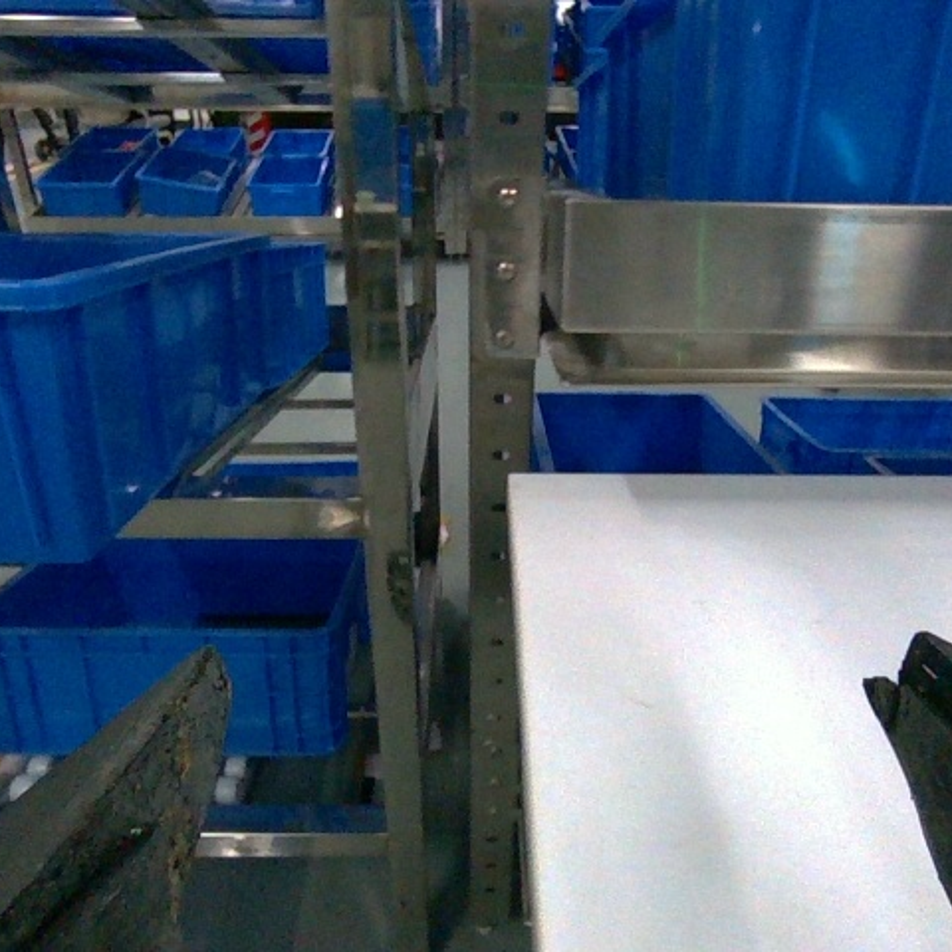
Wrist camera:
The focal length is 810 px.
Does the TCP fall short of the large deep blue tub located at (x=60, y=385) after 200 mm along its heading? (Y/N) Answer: Y
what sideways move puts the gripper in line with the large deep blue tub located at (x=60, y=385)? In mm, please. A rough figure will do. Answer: left by 257
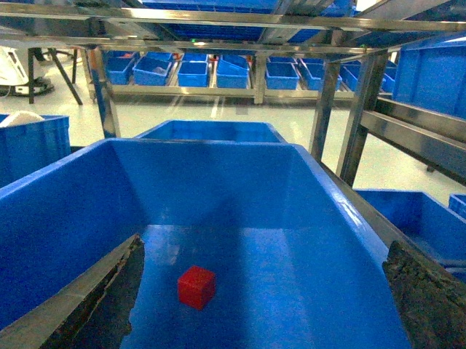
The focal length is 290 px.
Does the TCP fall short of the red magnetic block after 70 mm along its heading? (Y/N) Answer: Y
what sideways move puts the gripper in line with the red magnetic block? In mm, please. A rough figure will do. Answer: left by 65
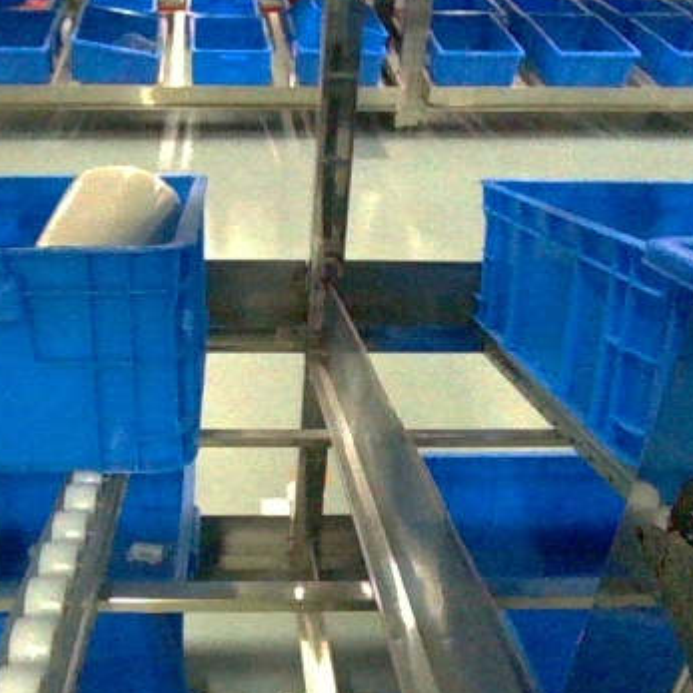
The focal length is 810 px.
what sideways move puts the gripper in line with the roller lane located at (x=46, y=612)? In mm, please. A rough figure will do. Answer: left by 127
